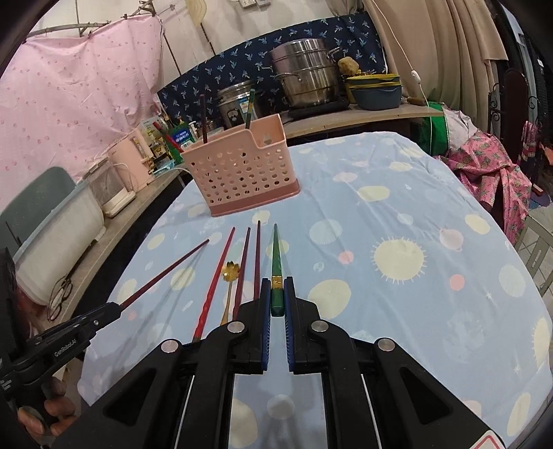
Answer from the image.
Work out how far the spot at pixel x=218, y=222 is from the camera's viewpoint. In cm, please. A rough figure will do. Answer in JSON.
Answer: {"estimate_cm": 39}
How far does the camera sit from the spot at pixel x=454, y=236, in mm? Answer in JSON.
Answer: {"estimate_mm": 203}
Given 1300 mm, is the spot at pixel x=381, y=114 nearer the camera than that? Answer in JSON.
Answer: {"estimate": true}
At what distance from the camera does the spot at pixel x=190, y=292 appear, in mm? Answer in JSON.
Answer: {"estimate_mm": 276}
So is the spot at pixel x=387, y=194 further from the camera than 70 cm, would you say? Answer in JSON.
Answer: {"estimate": false}
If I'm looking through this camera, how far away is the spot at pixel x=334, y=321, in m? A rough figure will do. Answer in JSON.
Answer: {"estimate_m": 0.19}
